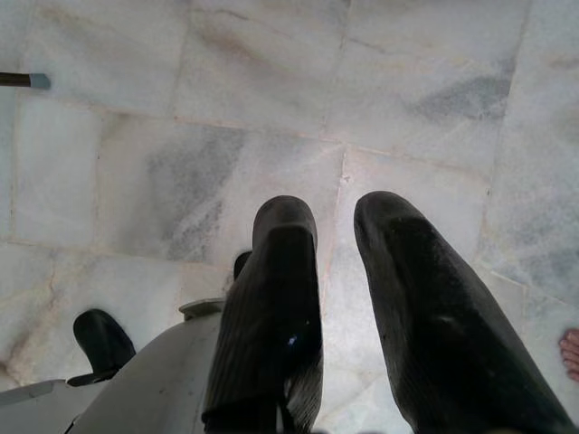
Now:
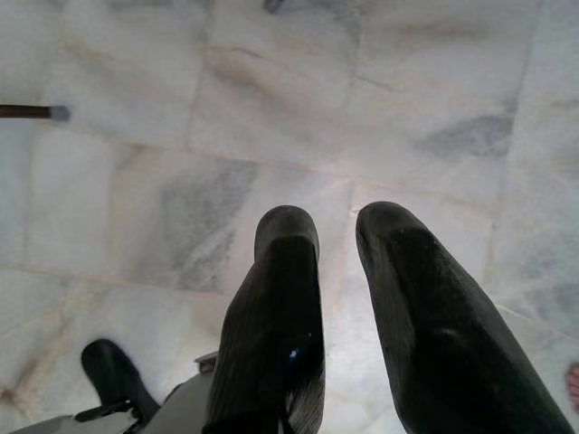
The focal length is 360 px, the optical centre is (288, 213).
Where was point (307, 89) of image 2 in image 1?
[295, 53]
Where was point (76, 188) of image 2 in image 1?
[61, 159]
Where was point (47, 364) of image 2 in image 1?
[39, 335]
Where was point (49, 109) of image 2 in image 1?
[29, 77]
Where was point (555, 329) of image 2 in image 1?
[549, 295]
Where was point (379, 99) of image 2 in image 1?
[371, 62]
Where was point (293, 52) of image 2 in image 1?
[281, 14]
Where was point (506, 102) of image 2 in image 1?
[503, 63]
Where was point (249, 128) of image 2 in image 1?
[236, 94]
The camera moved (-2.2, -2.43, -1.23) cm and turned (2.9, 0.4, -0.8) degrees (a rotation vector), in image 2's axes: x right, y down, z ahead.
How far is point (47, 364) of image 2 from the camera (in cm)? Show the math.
Match in image 1: (39, 335)
Lens distortion: small
Corrected for the turn = (39, 335) rotated by (-2.9, -0.4, 0.8) degrees = (29, 353)
Shift in x = 29 - 47 = -18 px
Pixels from centre = 29 - 288 = -259 px
Depth = (focal length * move right - pixels from centre * move ahead) / shift = (360 * (-2.2) - (-259) * (-1.23)) / (-18) = (-792 - 318.57) / (-18) = -1110.57 / (-18) = 61.7 cm
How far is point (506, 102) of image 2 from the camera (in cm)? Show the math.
Match in image 1: (503, 63)
Lens distortion: small
Corrected for the turn = (503, 63) rotated by (-2.9, -0.4, 0.8) degrees = (497, 87)
Shift in y = 87 - 102 = -15 px
Pixels from centre = 87 - 213 = -126 px
Depth = (focal length * move down - pixels from centre * move ahead) / shift = (360 * (-2.43) - (-126) * (-1.23)) / (-15) = (-874.8 - 154.98) / (-15) = -1029.78 / (-15) = 68.7 cm
